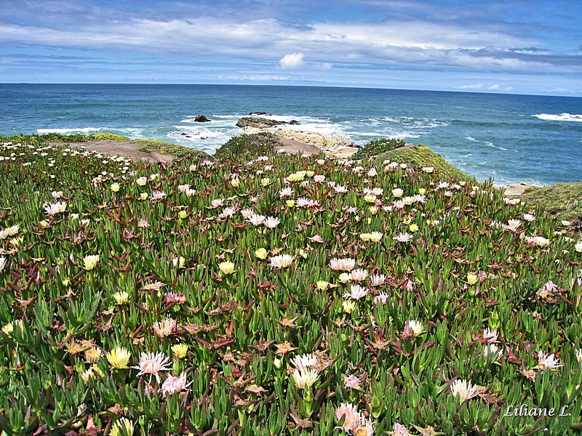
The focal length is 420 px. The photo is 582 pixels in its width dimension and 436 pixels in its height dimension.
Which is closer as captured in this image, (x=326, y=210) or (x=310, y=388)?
(x=310, y=388)

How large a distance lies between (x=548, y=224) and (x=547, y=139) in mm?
54269

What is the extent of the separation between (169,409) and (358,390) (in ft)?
2.26

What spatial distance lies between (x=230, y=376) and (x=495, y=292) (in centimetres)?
152

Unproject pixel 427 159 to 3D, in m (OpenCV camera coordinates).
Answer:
(4.00, -1.72, 12.44)

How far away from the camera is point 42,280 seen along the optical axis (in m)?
2.23

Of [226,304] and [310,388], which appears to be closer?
[310,388]

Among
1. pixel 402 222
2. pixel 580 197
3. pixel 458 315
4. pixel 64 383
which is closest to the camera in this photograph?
pixel 64 383

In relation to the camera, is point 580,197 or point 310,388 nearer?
point 310,388

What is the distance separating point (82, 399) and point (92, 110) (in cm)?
7447

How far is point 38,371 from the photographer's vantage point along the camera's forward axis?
5.48 ft

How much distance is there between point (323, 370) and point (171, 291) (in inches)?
40.3

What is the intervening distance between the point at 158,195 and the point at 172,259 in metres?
1.24

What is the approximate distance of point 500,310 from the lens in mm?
2072

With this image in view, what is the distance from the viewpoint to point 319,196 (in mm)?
3889

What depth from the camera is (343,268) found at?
2.37 meters

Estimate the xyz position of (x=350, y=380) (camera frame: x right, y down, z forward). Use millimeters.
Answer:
(227, 622, 1621)

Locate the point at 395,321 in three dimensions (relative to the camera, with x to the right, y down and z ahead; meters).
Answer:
(0.49, 0.48, 1.98)

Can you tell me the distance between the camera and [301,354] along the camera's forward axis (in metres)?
1.79

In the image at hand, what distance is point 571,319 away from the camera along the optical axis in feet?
6.93

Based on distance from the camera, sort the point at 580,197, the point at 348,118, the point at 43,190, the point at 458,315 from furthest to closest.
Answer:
1. the point at 348,118
2. the point at 580,197
3. the point at 43,190
4. the point at 458,315

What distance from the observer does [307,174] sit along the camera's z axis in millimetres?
4582

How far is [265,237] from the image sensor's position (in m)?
3.02
